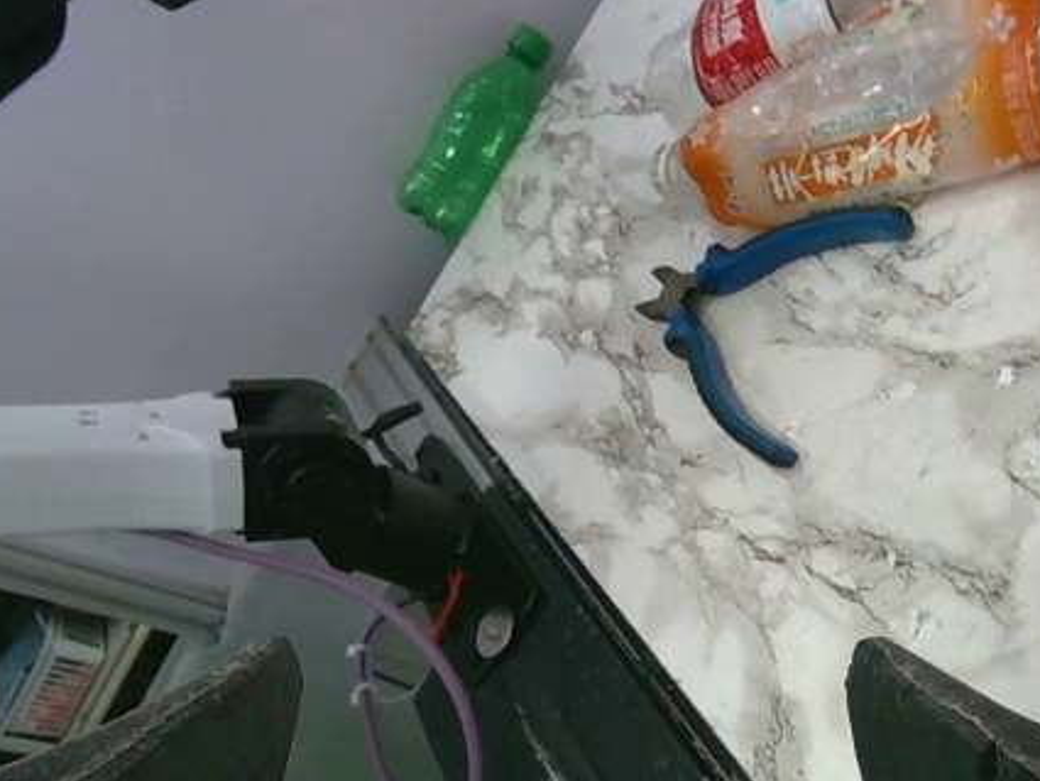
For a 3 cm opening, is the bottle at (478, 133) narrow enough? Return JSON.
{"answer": false}
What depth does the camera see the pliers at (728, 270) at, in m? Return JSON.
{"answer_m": 0.454}
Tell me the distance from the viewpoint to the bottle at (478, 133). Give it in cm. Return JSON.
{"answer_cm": 69.7}
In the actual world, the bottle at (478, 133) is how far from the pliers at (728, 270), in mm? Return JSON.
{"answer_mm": 331}
